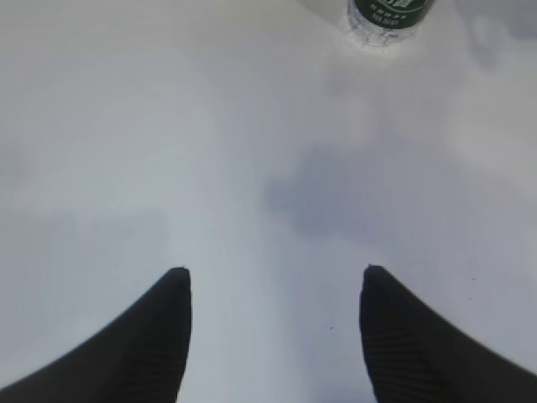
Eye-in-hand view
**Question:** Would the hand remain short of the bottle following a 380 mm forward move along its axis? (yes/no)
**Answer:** No.

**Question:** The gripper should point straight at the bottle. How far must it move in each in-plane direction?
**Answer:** 77 mm to the right; 76 mm up.

